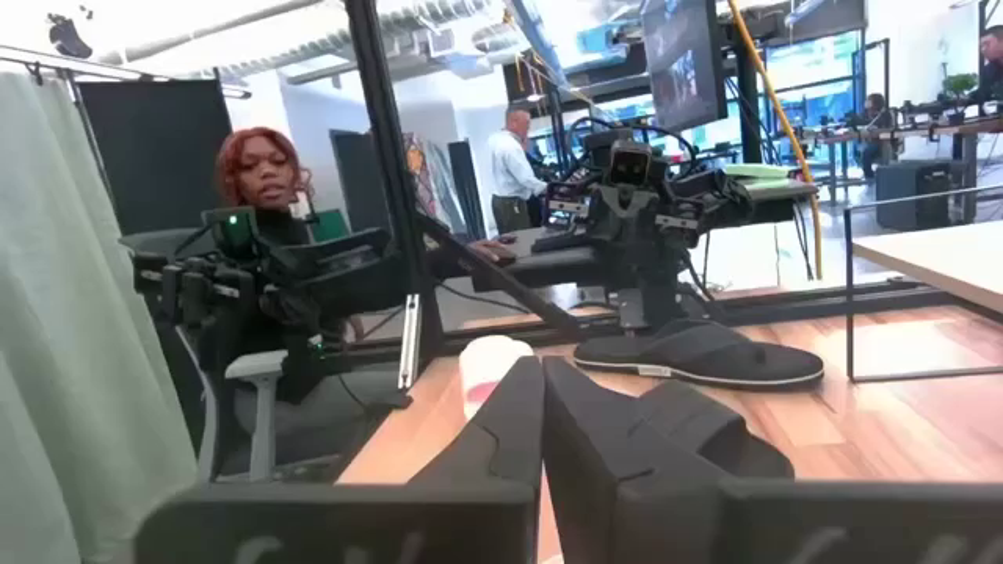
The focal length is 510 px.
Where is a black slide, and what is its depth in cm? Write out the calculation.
Location: (698, 351)
Edges: (600, 338), (823, 369)
Span in pixels = √((823 - 600)² + (369 - 338)²) = 225 px
True span ≈ 26.7 cm
Distance from the camera = focal length × true span / span in pixels = 510 × 26.7 / 225 = 60.5 cm
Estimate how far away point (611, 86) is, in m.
4.52
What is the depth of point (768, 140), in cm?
132.5
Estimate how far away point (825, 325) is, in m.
0.67
